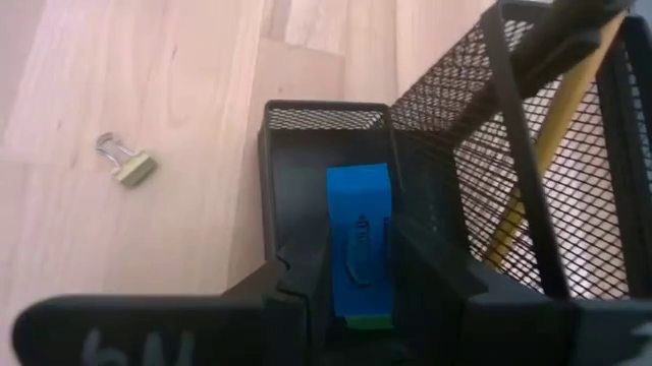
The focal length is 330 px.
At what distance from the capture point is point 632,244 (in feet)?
0.671

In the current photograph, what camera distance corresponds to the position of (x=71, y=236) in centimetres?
13.1

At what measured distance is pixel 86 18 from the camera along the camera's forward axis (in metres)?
0.152

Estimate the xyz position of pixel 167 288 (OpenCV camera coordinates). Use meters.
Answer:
(-0.065, 0.044, 0.136)

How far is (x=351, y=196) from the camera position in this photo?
0.320 ft

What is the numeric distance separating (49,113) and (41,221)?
0.046 metres

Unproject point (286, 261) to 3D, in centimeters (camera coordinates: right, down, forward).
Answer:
(-0.8, 1.7, 7.1)

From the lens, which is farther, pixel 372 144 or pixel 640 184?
pixel 640 184

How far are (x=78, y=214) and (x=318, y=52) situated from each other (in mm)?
137

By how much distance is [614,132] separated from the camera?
22.2 cm

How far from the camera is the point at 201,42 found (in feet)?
0.540

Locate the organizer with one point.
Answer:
[438,193]

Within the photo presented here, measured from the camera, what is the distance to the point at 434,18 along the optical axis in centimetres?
21.1

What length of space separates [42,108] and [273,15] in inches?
4.59

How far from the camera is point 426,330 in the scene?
2.99 inches

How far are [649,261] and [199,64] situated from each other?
0.279 metres

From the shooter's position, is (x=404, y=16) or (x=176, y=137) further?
(x=404, y=16)

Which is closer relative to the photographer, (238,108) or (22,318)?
(22,318)
